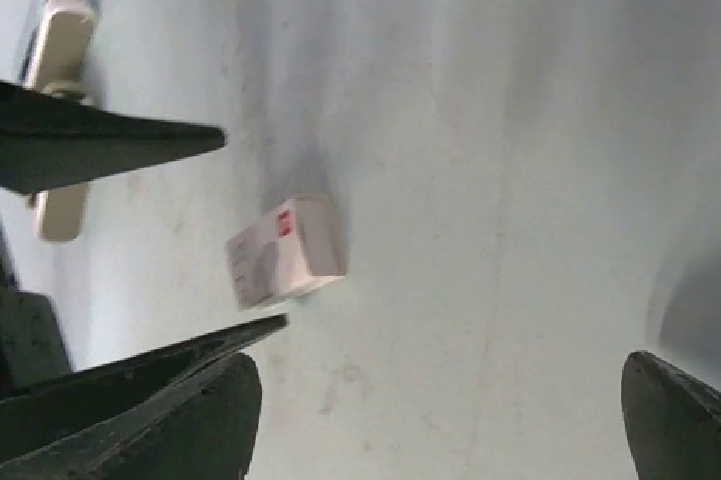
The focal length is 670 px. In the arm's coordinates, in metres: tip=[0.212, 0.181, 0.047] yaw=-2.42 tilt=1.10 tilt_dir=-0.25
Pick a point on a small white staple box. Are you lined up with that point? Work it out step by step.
Small white staple box: pixel (287, 252)
Going straight down, the gripper lands at: (553, 345)
Offset right in the image: about -0.102 m
Offset up in the image: about 0.025 m
Image right, in the arm's axes = (cos(yaw), sin(yaw)) = (cos(-2.42), sin(-2.42)) = (-0.751, -0.661)
Image up, in the arm's axes = (-sin(yaw), cos(yaw)) = (0.661, -0.751)
Move = offset right * image right + offset up * image up = -0.102 * (-0.751, -0.661) + 0.025 * (0.661, -0.751) = (0.093, 0.049) m
New position = tip + move = (0.212, 0.181) + (0.093, 0.049) = (0.305, 0.230) m
Distance to move = sqrt(0.093^2 + 0.049^2) = 0.105 m
Lined up (within 0.02 m)? 0.105 >= 0.02, so no
